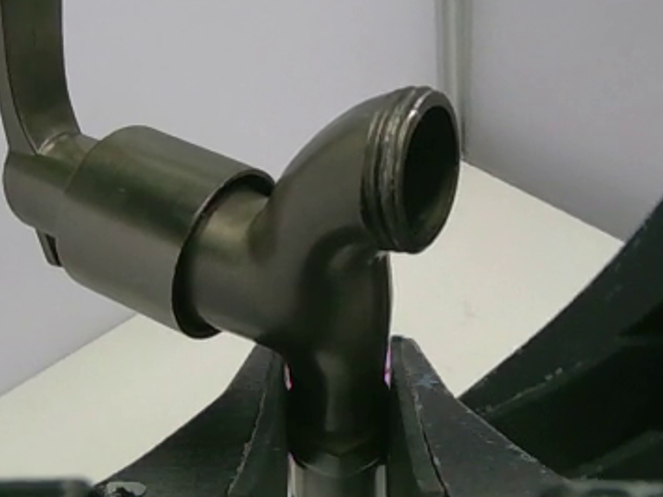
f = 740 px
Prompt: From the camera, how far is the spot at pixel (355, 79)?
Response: approximately 85.0 cm

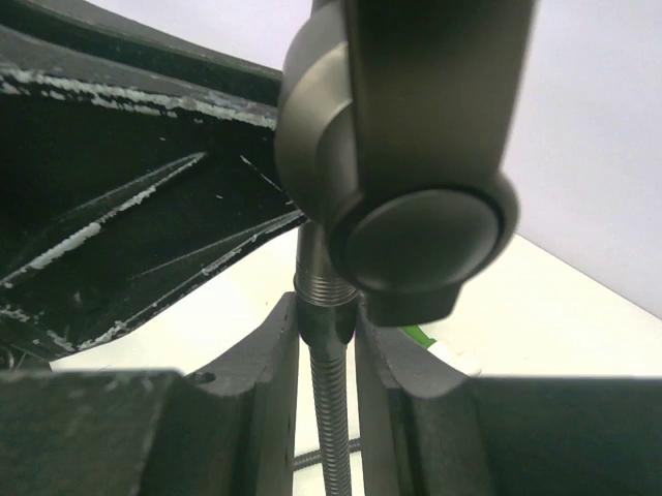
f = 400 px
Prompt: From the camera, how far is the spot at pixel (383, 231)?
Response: approximately 5.5 cm

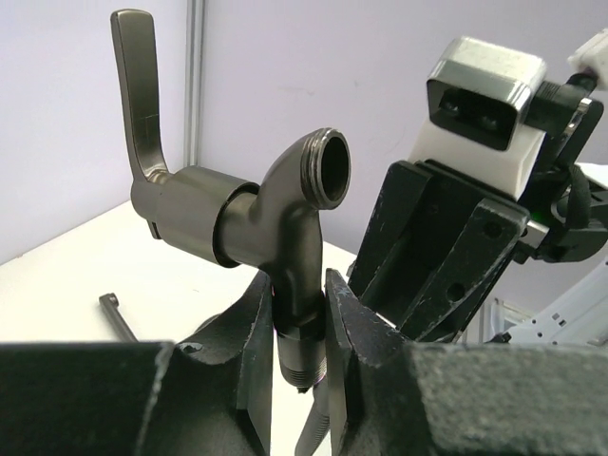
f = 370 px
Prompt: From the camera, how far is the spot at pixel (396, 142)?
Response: approximately 73.9 cm

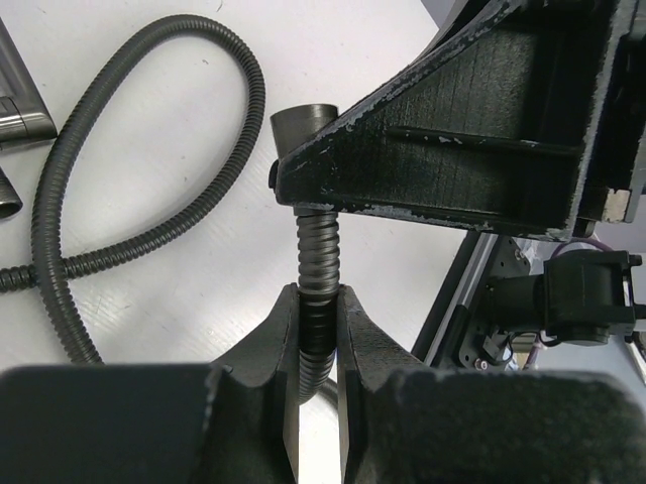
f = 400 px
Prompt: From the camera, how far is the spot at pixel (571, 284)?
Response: approximately 36.8 cm

